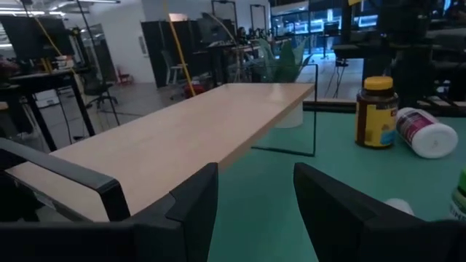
1. If a depth map placed the green bottle @ <455, 212> at the distance where the white bottle @ <431, 137> really is, would the mapped distance for the green bottle @ <455, 212> be too low or too high?
Too high.
2. Picture a shutter sliding up over the image from the bottom. Which gets covered first: the white bottle @ <431, 137> or the green bottle @ <455, 212>?
The green bottle.
3. If a left-to-right scan line sweeps across the photo, does it pass the gripper before or after the green bottle @ <455, 212>?
Before.
